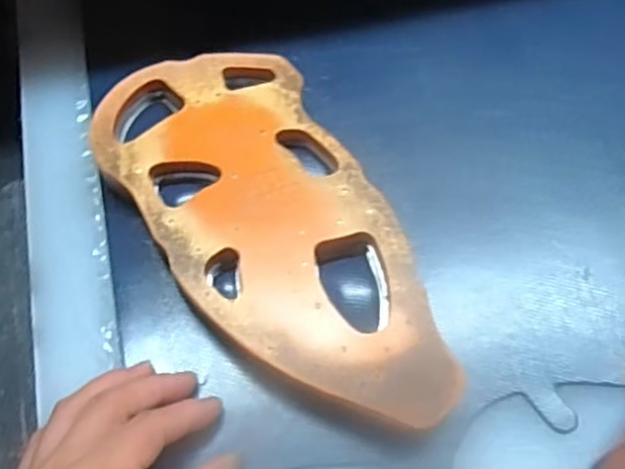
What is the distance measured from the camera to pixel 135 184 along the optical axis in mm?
347

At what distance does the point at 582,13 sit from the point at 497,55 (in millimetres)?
68

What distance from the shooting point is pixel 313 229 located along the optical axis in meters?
0.34

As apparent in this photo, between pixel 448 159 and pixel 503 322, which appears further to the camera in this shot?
pixel 448 159

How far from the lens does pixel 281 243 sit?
335 mm

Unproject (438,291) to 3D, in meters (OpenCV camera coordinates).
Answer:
(0.063, 0.029, 0.351)

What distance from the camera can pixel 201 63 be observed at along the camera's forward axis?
38.8 centimetres

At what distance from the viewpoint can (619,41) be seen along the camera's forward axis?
43.3cm

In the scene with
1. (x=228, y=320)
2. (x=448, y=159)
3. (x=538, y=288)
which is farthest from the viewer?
(x=448, y=159)

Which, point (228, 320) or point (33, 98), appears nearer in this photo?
point (228, 320)

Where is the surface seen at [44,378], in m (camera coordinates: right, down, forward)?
(-0.127, 0.068, 0.323)

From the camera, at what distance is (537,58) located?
42.7 cm

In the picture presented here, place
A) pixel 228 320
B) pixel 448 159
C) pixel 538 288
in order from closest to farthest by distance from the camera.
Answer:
pixel 228 320 < pixel 538 288 < pixel 448 159

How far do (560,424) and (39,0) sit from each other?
0.39m

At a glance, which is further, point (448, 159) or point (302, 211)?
point (448, 159)

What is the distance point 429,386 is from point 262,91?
0.589 feet

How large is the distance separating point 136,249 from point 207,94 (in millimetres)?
93

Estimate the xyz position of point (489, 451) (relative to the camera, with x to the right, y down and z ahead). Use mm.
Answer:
(79, 97, 315)

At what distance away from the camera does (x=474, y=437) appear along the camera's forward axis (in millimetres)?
317

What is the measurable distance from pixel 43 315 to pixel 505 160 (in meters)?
0.26

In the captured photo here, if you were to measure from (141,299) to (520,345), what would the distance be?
0.614 feet

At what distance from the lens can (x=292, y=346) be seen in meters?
0.31

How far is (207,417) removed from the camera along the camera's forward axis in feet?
1.00
